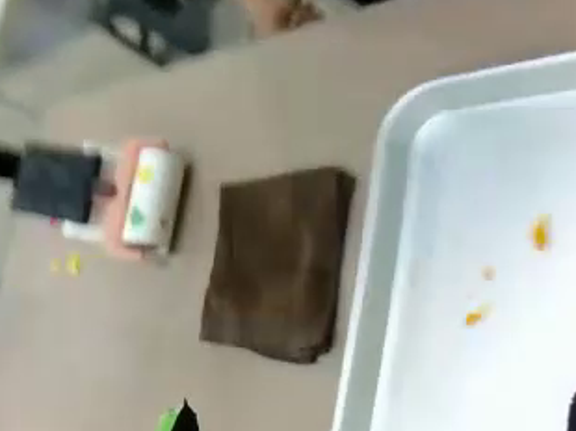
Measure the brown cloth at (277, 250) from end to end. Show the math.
True span ≈ 16.0 cm
Endpoints: (263, 353), (289, 173)
Apparent span = √((289 − 263)² + (353 − 173)²) = 182 px
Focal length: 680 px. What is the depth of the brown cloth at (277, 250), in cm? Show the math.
Depth = focal length × true span ÷ apparent span = 680 × 16.0 ÷ 182 = 59.8 cm
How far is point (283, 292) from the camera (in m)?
0.557
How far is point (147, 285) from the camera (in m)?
0.738
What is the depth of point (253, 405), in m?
0.567
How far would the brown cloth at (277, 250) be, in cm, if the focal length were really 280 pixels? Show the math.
Depth = focal length × true span ÷ apparent span = 280 × 16.0 ÷ 182 = 24.6 cm
